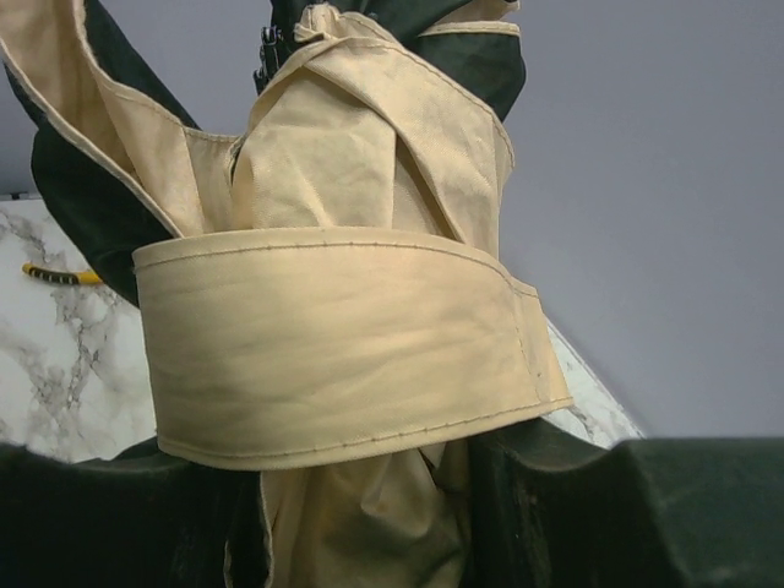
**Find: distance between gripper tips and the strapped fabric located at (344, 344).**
Approx. 6.7 centimetres

